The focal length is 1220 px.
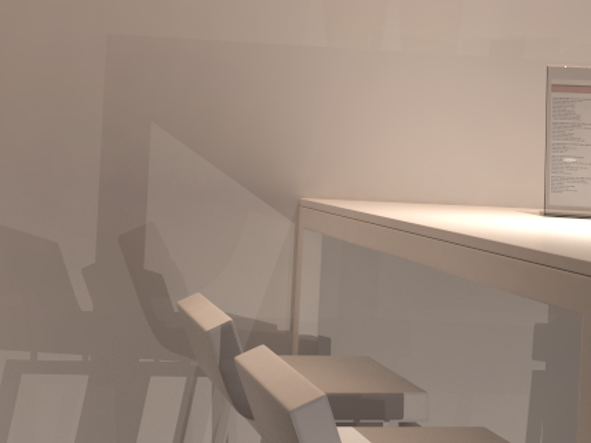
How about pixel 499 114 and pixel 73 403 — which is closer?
pixel 73 403

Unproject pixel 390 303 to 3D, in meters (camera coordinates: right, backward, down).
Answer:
(0.23, -3.05, 0.20)

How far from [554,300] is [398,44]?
1461 millimetres

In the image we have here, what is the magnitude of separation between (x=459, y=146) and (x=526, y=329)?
48 centimetres

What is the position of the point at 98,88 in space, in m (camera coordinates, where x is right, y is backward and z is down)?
(-0.46, -2.84, -0.31)

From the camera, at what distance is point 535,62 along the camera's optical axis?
10.1ft

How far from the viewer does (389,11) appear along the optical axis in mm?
2995

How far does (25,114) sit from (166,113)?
333 mm

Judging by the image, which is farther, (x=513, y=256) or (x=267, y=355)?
(x=267, y=355)

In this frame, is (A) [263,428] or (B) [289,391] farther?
(A) [263,428]

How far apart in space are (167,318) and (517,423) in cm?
91

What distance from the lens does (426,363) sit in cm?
308

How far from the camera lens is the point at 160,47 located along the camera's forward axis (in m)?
2.87

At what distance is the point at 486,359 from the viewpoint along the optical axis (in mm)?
3116

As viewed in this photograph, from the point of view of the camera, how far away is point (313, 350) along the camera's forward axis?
2.96 m

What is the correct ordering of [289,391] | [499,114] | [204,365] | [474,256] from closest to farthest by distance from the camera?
[289,391]
[474,256]
[204,365]
[499,114]

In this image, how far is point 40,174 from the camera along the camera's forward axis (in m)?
2.82

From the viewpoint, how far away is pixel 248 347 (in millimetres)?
2971

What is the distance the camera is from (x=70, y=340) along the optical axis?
287cm

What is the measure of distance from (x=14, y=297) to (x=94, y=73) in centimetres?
56

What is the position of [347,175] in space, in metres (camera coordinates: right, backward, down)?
(0.12, -3.00, -0.11)

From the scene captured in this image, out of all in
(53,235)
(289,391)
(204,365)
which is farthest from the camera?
(53,235)

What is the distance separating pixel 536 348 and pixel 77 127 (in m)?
1.26
